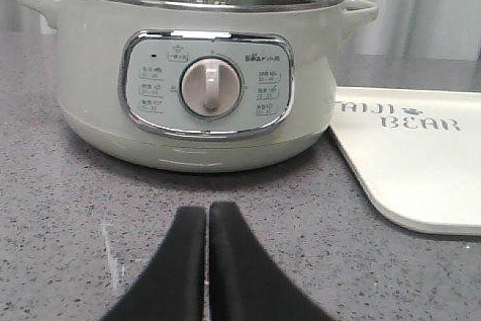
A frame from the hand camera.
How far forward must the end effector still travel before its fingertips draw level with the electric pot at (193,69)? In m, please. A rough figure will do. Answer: 0.20
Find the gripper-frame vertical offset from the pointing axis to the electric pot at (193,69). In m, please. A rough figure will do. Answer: down by 0.02
